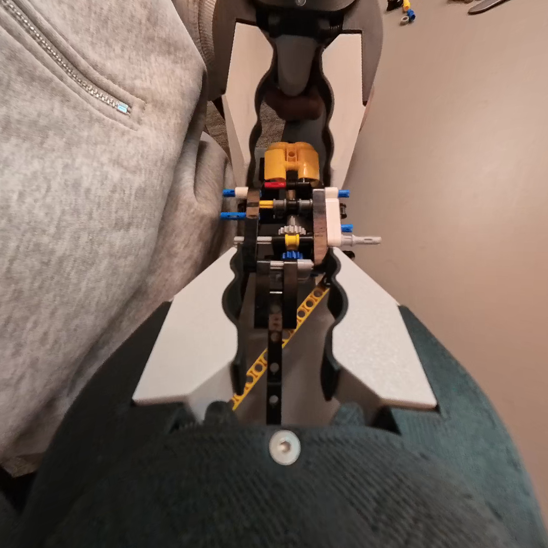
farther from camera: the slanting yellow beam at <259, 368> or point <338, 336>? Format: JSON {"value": "slanting yellow beam at <259, 368>"}
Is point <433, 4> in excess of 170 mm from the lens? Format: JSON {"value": true}
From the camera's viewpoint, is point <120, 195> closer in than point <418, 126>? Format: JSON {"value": true}
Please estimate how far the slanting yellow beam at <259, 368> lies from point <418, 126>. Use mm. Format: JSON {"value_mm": 229}
